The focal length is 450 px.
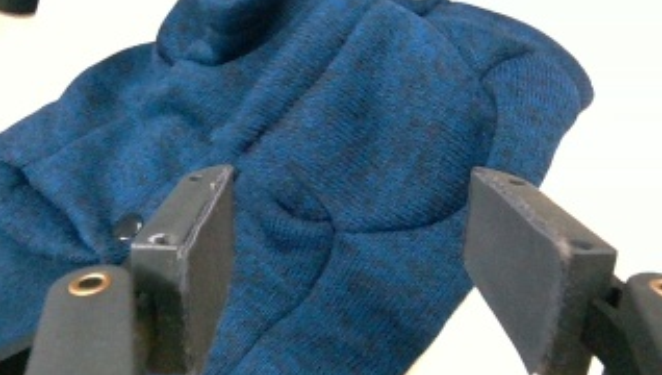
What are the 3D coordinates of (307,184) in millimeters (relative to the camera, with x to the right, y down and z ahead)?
(-9, -1, 165)

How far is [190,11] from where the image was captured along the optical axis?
20.8cm

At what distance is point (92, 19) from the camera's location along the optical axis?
0.859ft

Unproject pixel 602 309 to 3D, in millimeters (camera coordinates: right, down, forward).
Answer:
(40, 18, 70)

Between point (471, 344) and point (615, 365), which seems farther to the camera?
point (471, 344)

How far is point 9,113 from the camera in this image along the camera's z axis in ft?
0.757

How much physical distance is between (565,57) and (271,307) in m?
0.149

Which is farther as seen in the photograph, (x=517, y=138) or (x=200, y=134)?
(x=200, y=134)

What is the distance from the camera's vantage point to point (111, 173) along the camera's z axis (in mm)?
187

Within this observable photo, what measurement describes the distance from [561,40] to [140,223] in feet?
0.681

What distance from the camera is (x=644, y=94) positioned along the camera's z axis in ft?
0.653

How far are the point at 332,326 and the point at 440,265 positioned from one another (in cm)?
4.1

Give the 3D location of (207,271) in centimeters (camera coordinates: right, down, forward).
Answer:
(-2.2, 1.5, 7.9)

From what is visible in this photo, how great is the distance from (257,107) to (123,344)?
0.437 ft

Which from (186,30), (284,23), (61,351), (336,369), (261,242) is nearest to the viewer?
(61,351)

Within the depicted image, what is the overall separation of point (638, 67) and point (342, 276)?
6.51 inches

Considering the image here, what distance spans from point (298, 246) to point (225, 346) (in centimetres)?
4.1

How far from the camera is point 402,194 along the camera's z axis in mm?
158

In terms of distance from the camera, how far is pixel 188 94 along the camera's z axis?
7.53 inches

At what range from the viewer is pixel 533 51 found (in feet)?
0.594

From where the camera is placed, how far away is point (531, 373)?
0.079 meters

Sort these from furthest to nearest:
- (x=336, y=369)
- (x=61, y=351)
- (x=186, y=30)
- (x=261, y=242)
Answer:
(x=186, y=30)
(x=261, y=242)
(x=336, y=369)
(x=61, y=351)

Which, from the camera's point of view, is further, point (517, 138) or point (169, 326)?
point (517, 138)
